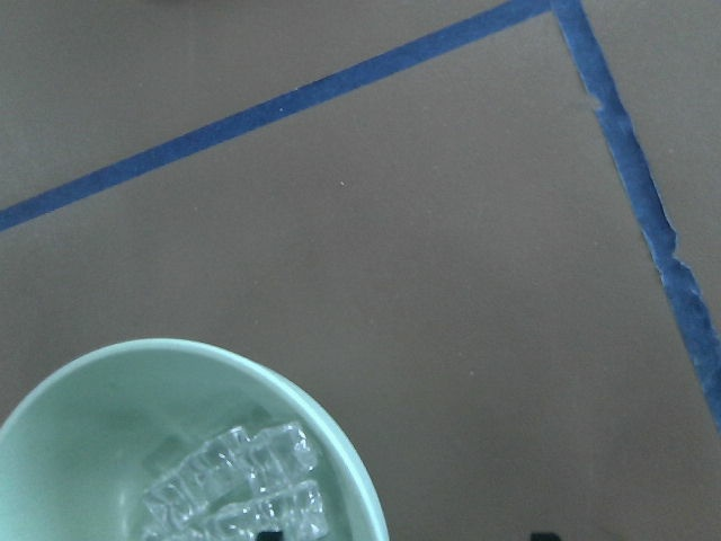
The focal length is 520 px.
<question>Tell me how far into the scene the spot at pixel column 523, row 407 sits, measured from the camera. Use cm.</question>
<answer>About 17.6cm.</answer>
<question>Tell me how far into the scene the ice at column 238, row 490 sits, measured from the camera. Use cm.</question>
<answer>About 18.2cm.</answer>
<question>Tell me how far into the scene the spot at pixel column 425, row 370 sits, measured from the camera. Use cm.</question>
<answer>About 18.5cm.</answer>
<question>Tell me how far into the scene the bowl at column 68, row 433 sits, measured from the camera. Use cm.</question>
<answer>About 16.9cm.</answer>
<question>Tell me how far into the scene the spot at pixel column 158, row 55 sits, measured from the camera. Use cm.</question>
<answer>About 23.2cm.</answer>
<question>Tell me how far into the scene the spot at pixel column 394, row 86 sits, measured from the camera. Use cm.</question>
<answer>About 20.2cm.</answer>
